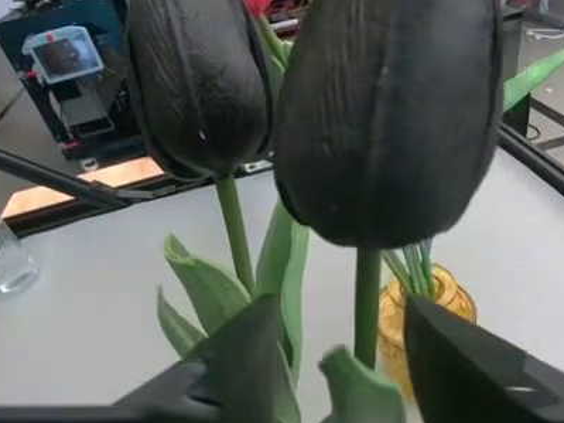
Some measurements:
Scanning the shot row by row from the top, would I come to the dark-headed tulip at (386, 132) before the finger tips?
yes
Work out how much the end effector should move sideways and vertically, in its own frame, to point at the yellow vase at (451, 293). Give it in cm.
9.2 cm to the right; 9.3 cm down
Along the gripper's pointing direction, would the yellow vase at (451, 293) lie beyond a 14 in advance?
no
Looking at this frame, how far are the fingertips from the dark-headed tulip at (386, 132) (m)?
0.049 m
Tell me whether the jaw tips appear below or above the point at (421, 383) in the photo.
above
